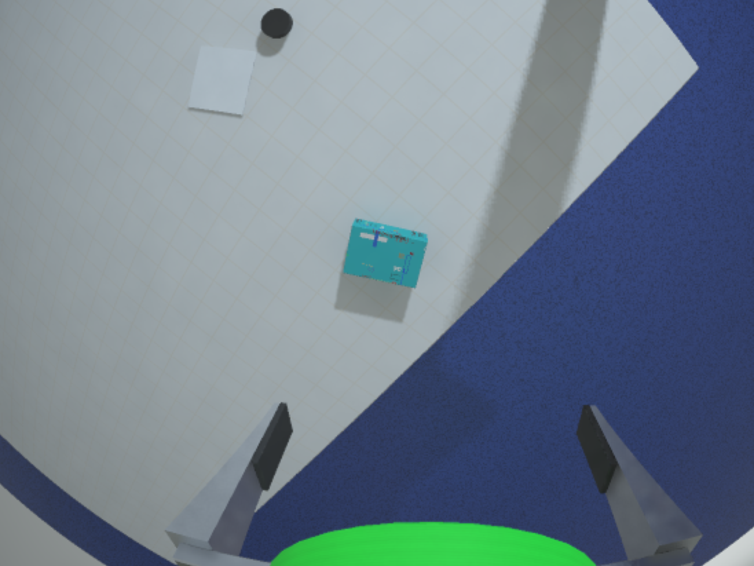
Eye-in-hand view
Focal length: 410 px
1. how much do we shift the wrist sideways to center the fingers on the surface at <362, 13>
It's 2.9 inches to the left.
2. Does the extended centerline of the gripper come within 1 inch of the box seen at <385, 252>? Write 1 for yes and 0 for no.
0
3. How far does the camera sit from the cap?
13.1 inches from the camera.
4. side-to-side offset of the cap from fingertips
It comes to 6.3 inches to the left.
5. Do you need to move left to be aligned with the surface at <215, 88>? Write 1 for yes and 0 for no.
1
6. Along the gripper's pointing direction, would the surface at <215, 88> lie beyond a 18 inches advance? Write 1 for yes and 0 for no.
0
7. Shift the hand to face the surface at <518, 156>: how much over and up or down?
Shift it 3.4 inches to the right and 2.8 inches up.
